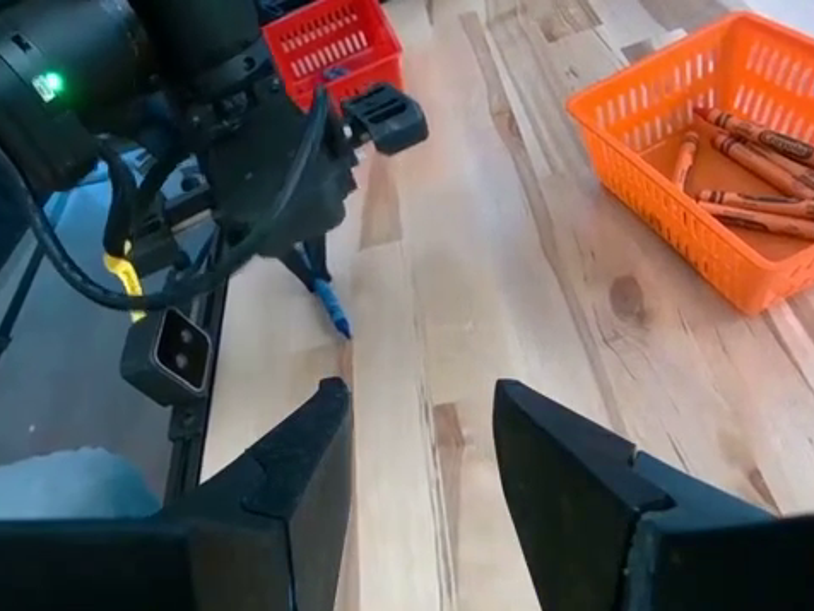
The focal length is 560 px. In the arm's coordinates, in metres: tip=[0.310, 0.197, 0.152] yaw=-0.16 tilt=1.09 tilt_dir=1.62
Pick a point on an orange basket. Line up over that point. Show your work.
Orange basket: pixel (746, 67)
Where the gripper would land: (548, 587)
Gap right in the picture ≈ 0.162 m
Gap up in the picture ≈ 0.248 m
Picture right, in the arm's axes = (cos(yaw), sin(yaw)) = (cos(-0.16), sin(-0.16)) = (0.987, -0.159)
Picture up, in the arm's axes = (-sin(yaw), cos(yaw)) = (0.159, 0.987)
Move = gap right · picture right + gap up · picture up = 0.162 · (0.987, -0.159) + 0.248 · (0.159, 0.987) = (0.199, 0.219) m
Goal = tip + move = (0.310, 0.197) + (0.199, 0.219) = (0.509, 0.416) m
Distance to move = √(0.199² + 0.219²) = 0.296 m
Lined up to begin with (within 0.02 m)? 0.296 ≥ 0.02, so no
